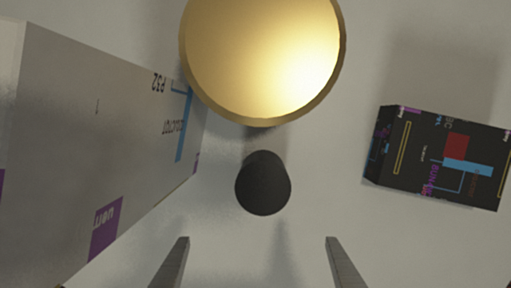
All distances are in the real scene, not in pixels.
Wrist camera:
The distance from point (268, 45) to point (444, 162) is 151 millimeters.
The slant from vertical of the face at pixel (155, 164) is 0 degrees.
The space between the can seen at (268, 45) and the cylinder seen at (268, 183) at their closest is 21 millimeters.
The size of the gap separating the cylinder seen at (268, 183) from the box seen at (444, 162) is 58 millimeters.
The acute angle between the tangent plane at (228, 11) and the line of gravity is 90 degrees.
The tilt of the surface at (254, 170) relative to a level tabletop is 0 degrees.
